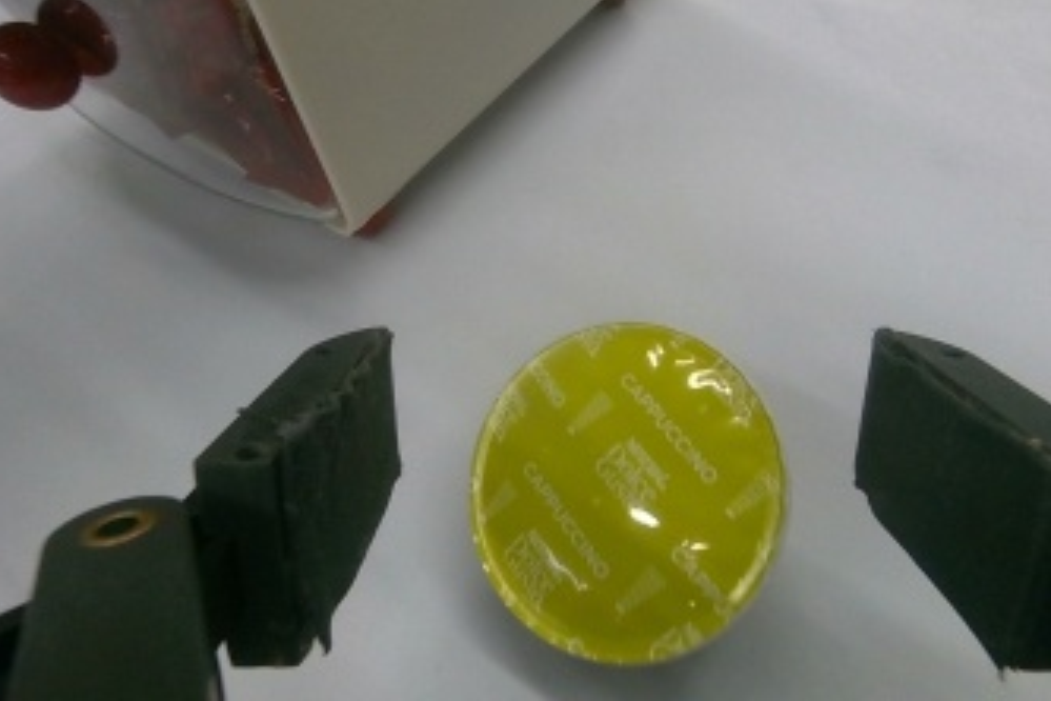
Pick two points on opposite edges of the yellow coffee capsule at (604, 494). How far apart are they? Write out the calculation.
Physical size ~ 5.2 cm
Edges: (471, 494), (784, 494)
Size in pixels = 784 - 471 = 313 px
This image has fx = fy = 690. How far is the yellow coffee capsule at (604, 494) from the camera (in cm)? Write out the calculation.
Distance = focal length * physical size / size in pixels = 690 * 5.2 / 313 = 11.5 cm
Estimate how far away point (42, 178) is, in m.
0.21
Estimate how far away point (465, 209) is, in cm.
19.1
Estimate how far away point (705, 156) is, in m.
0.20
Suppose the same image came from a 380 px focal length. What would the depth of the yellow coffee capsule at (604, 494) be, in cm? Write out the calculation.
Distance = focal length * physical size / size in pixels = 380 * 5.2 / 313 = 6.3 cm
